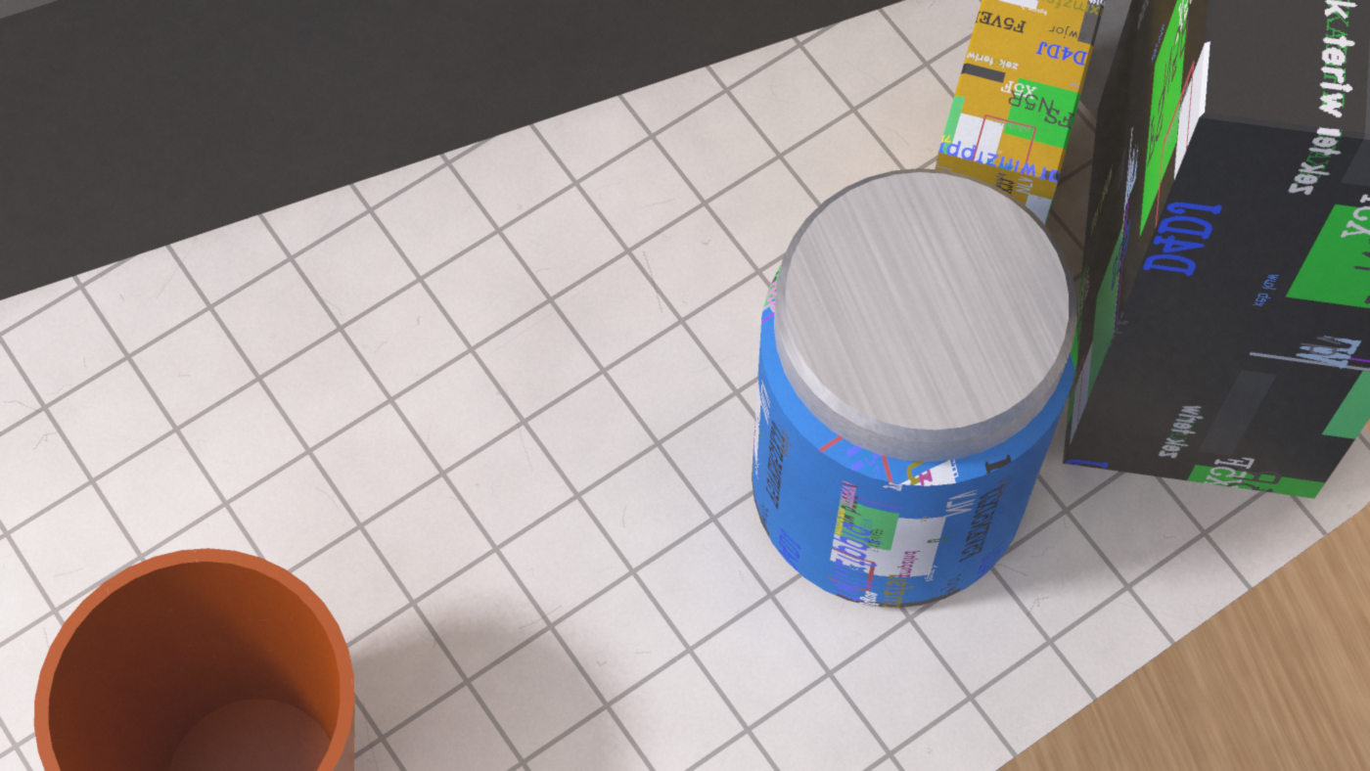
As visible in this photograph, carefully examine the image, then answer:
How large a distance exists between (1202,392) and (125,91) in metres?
0.26

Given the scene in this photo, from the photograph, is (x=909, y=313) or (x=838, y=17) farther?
(x=838, y=17)

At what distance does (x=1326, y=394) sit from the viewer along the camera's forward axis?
548mm

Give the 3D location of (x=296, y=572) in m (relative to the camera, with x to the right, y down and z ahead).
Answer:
(-0.096, 0.046, 0.600)

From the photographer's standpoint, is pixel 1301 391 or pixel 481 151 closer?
pixel 1301 391

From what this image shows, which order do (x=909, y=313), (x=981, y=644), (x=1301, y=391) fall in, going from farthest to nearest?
(x=981, y=644) > (x=1301, y=391) > (x=909, y=313)

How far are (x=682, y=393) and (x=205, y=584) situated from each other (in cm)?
14.3

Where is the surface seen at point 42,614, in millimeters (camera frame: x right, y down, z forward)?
(-158, 56, 596)

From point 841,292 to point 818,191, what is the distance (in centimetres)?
13.7

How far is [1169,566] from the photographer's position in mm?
600

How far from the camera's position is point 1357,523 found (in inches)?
54.23

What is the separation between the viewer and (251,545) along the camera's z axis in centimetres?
60.3

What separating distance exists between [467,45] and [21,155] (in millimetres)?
111

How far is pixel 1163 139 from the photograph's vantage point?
49.5 cm

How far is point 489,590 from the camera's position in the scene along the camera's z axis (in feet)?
1.96

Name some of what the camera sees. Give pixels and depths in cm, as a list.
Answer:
- jar [909, 385]: 49.8 cm

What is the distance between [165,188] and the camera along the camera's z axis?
609 mm

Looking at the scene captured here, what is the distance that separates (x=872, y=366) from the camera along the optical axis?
0.50 m
